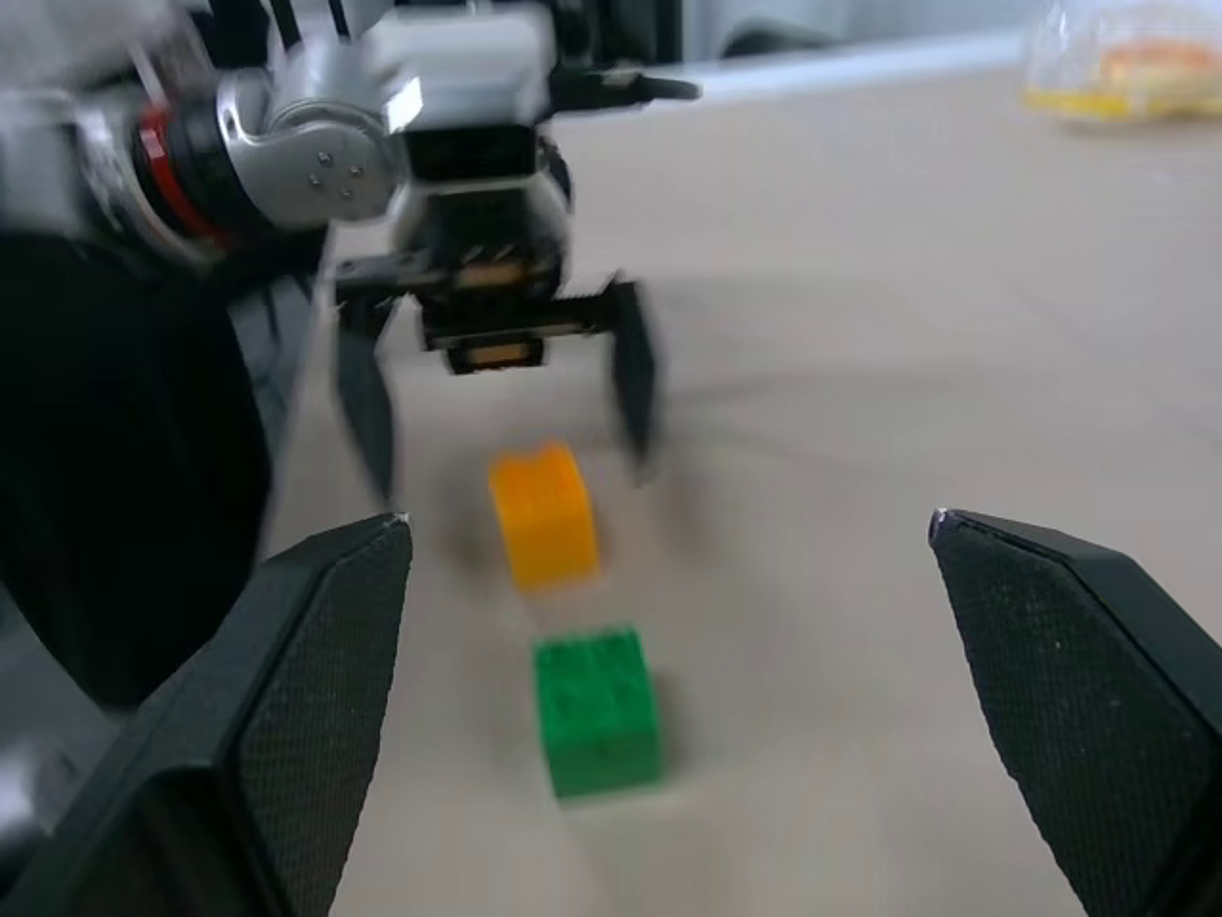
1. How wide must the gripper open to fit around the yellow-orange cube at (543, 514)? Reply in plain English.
To fit around the yellow-orange cube at (543, 514), the fingers should spread 30 mm.
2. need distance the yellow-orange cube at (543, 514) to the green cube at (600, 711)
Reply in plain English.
The direct distance between the yellow-orange cube at (543, 514) and the green cube at (600, 711) works out to 78 mm.
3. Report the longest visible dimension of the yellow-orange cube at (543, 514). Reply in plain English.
In real life, the yellow-orange cube at (543, 514) is about 48 mm long.
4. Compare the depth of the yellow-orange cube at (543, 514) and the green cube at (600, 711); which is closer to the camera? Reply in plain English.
Comparing the yellow-orange cube at (543, 514) with the green cube at (600, 711), the nearer to the camera is the green cube.
